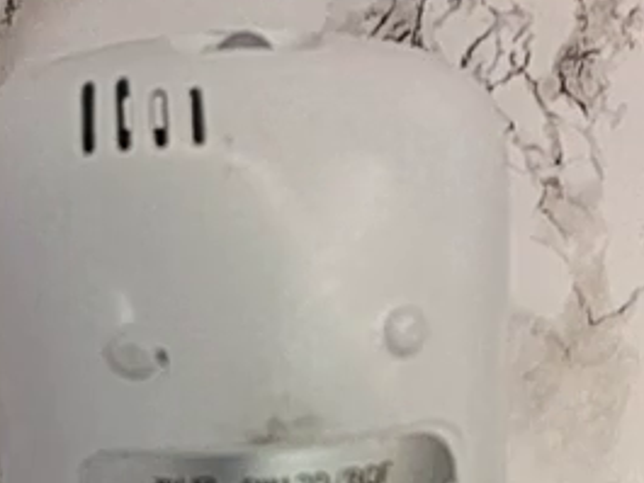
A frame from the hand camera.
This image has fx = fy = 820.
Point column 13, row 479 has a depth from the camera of 5.8 centimetres.
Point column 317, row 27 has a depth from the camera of 22.1 centimetres.
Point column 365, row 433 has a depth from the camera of 5.6 centimetres.
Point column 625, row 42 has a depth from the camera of 24.4 centimetres.
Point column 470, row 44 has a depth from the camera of 22.9 centimetres.
